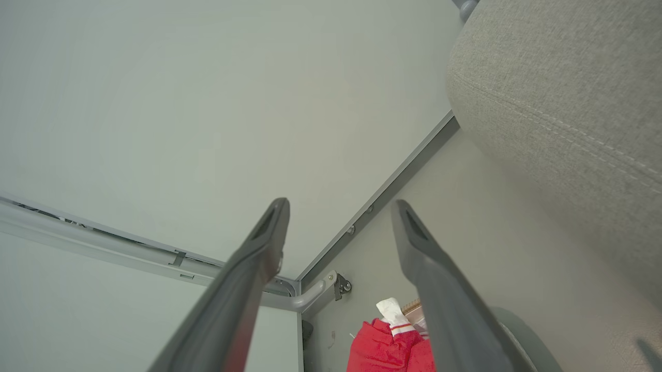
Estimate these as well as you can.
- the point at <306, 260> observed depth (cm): 90.9
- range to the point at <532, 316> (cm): 39.5
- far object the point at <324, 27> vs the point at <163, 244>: point at <163, 244>
